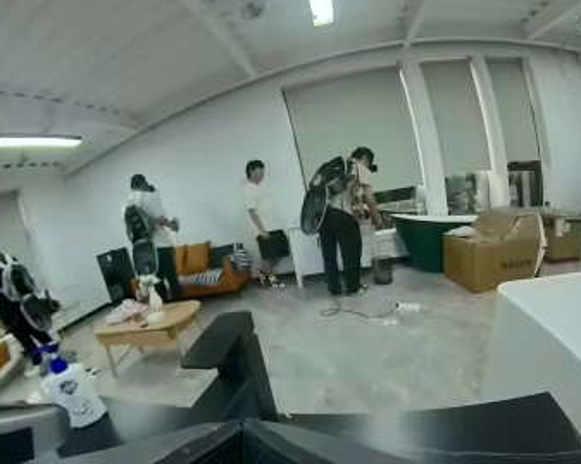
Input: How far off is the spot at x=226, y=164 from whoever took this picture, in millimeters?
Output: 3550 mm
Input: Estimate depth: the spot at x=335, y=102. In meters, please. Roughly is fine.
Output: 3.37 m
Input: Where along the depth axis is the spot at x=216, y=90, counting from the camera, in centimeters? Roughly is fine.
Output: 324 cm
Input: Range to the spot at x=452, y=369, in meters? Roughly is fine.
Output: 1.24 m
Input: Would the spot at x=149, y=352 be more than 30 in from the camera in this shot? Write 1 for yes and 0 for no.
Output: 1
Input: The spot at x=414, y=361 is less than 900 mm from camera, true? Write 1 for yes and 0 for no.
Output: 0
